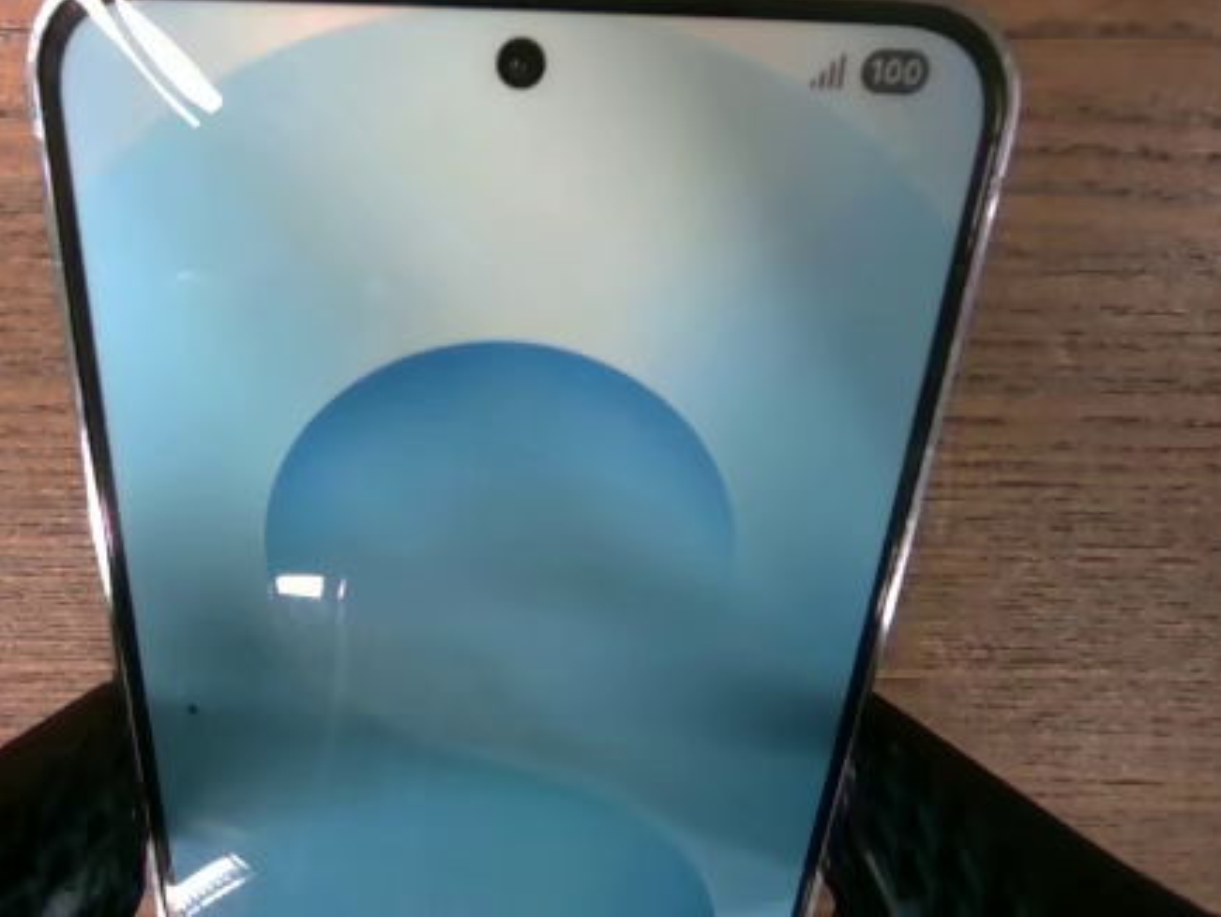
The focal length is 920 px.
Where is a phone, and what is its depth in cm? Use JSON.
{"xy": [521, 240], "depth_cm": 7.0}
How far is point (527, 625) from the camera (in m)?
0.082
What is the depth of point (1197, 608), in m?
0.093
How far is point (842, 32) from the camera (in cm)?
6.6
